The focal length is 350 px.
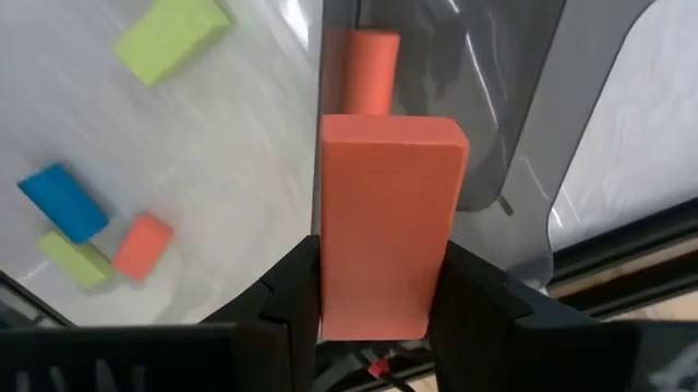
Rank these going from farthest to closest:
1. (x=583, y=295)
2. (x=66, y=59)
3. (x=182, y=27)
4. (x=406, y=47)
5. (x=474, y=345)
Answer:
(x=583, y=295) → (x=66, y=59) → (x=406, y=47) → (x=182, y=27) → (x=474, y=345)

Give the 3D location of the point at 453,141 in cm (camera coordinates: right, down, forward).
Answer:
(2.2, -1.1, 7.2)

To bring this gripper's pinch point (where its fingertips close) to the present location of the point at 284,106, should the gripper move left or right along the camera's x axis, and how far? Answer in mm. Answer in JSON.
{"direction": "left", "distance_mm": 53}

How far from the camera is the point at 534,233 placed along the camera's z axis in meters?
0.28

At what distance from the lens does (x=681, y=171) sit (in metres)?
0.25

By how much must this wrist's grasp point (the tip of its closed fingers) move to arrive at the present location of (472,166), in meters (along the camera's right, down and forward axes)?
(0.080, -0.039, 0.145)

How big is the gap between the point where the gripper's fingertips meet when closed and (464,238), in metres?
0.19

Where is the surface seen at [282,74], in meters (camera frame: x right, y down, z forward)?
(-0.043, -0.081, 0.239)

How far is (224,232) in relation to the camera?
0.30m

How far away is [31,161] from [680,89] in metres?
0.47

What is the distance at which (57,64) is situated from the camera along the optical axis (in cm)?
24.7

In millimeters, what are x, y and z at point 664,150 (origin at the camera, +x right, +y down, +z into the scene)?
(219, -30, 242)

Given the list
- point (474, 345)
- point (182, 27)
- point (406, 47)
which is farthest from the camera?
point (406, 47)

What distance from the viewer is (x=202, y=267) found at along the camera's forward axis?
1.071 feet

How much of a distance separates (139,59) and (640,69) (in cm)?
30.9

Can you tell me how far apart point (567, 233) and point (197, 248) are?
31.1cm

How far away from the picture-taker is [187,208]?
0.30 m

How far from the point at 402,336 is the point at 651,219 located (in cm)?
27.2

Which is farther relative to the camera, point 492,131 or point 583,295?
point 583,295

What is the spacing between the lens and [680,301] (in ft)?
0.97

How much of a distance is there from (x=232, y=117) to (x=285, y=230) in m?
0.10

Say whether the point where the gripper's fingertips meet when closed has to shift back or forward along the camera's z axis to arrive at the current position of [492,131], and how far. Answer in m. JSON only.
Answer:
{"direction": "forward", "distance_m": 0.132}

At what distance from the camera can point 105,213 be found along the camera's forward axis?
0.30 m

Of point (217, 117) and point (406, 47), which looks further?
point (217, 117)

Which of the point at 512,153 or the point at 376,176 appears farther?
the point at 512,153

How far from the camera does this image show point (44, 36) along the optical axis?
9.44 inches

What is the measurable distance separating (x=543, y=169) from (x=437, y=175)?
0.21 metres
